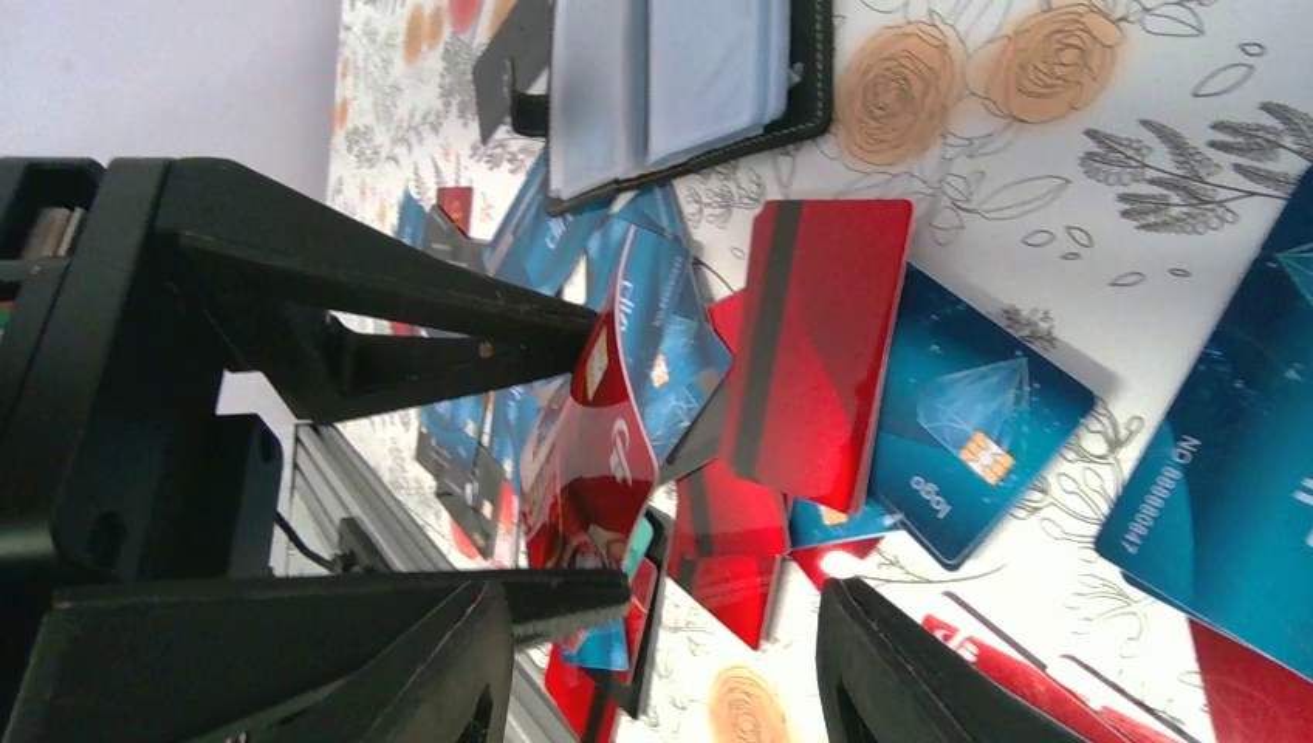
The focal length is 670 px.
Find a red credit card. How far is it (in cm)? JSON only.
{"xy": [827, 256], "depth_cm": 19.0}
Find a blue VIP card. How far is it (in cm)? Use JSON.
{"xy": [982, 409], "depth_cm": 15.9}
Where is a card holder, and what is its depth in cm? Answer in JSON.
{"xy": [799, 124], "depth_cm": 20.3}
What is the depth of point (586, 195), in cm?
28.5
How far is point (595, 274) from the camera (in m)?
0.285
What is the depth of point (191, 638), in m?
0.081
